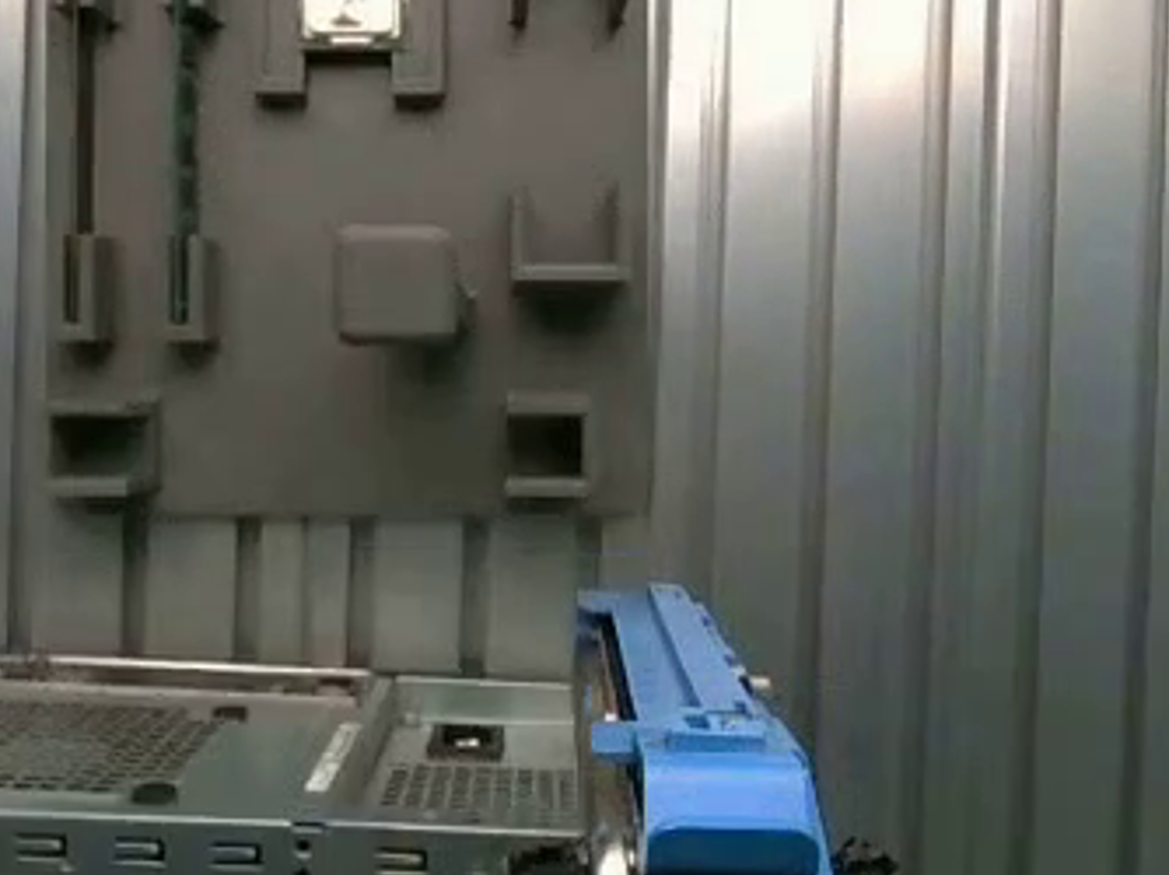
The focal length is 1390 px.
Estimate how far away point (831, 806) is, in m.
0.492
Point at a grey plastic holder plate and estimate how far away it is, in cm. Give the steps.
Position in the image: (355, 110)
Opposite edges: (50, 201), (645, 201)
Apparent size = 645 - 50 = 595 px
True size ~ 20.2 cm
Distance from the camera = focal length * true size / apparent size = 1390 * 20.2 / 595 = 47.2 cm
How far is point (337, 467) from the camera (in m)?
0.479
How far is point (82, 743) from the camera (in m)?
0.369
